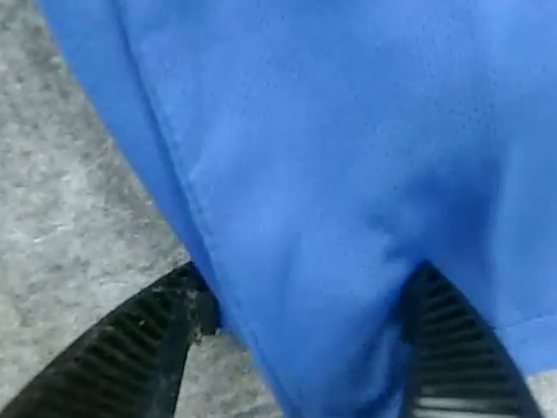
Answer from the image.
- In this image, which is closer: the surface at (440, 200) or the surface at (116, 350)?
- the surface at (116, 350)
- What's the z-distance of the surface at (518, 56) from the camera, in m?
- 0.118 m
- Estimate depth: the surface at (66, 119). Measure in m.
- 0.103 m
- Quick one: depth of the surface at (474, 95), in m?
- 0.118 m
